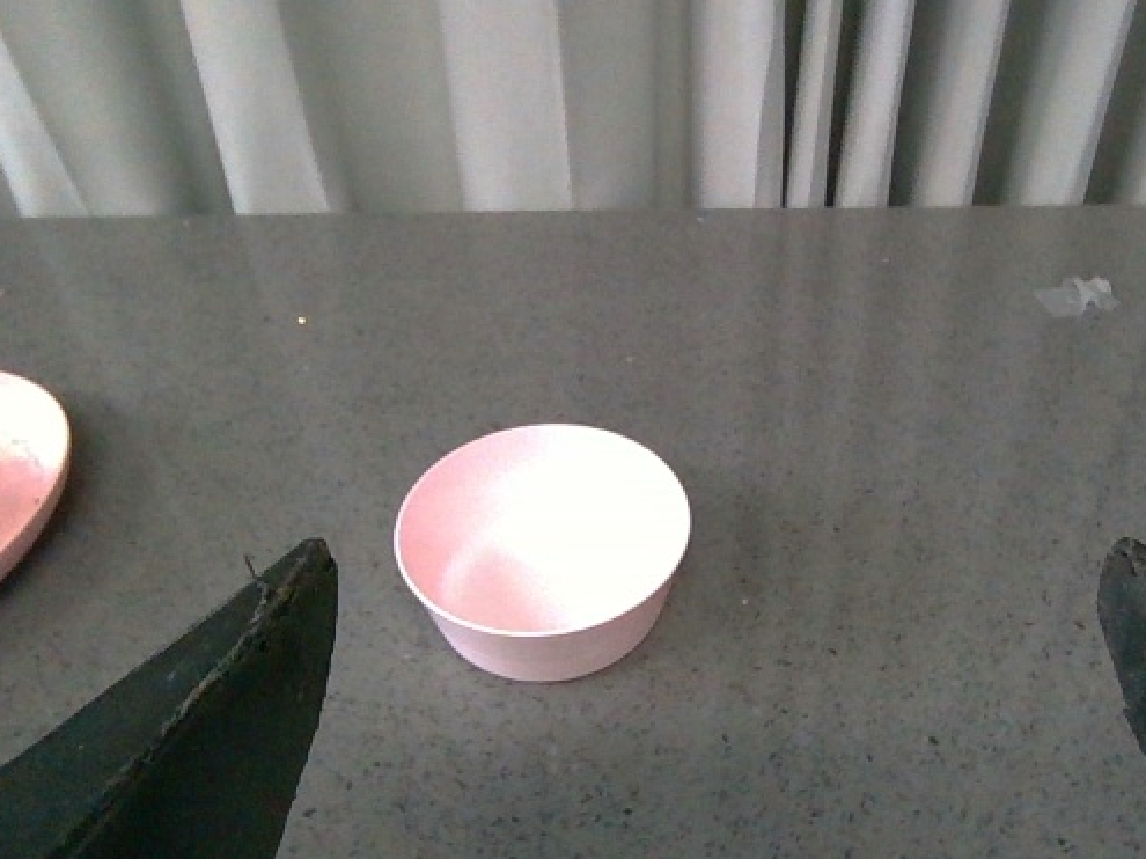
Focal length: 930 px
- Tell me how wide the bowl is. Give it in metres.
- approx. 0.121 m
